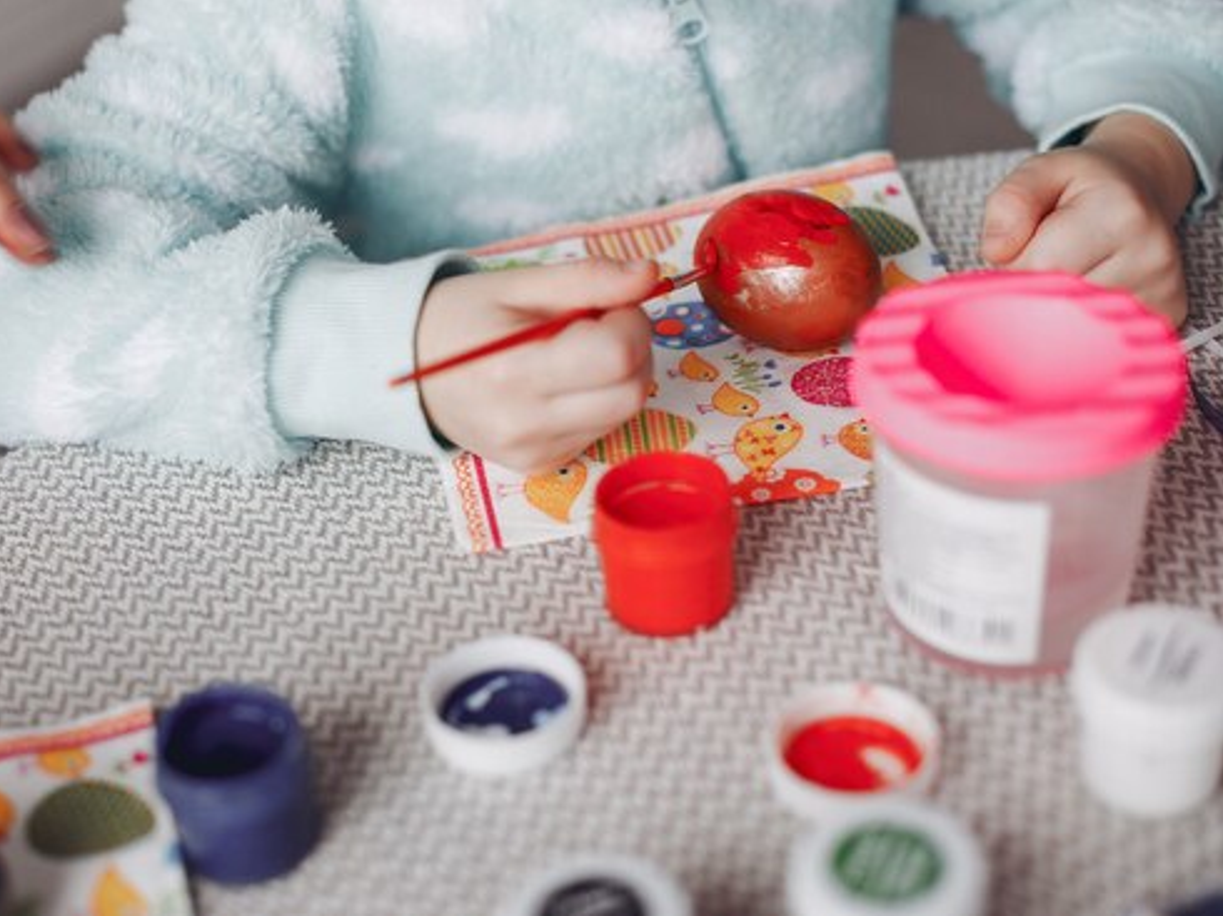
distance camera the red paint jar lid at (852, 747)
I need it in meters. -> 0.550 meters
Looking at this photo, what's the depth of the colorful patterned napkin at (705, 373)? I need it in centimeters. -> 67.5 centimeters
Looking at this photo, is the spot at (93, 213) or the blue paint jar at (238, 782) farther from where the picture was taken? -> the spot at (93, 213)
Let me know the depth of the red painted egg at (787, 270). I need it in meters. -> 0.660 meters
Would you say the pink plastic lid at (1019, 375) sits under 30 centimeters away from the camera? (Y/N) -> N
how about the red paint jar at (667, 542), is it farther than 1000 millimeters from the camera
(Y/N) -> N
